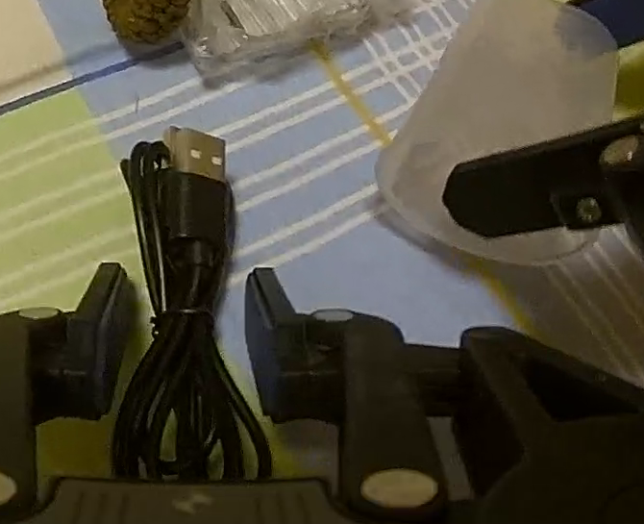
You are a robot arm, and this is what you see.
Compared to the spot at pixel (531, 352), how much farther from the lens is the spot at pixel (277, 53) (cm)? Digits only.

10.9

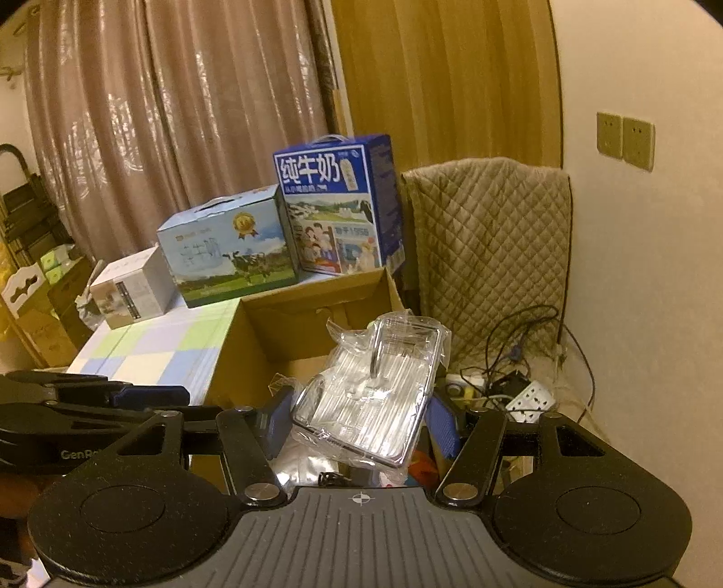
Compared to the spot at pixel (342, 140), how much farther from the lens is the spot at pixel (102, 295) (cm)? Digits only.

9.0

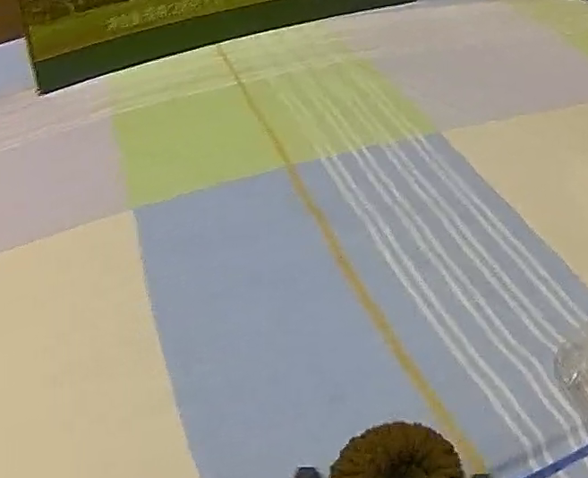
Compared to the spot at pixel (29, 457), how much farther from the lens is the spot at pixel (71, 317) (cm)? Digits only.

4.6

